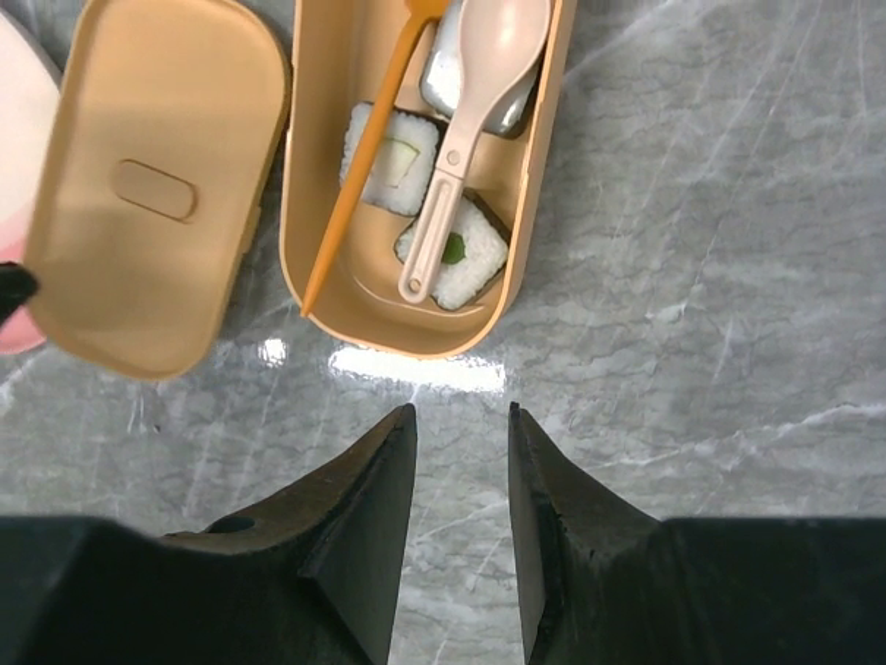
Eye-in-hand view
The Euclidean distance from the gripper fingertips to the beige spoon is 14.1 cm.
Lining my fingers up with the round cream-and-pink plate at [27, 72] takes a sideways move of 23.2 cm to the left.
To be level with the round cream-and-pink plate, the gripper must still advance 21.8 cm.
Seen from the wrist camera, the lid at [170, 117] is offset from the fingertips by 15.0 cm to the left.
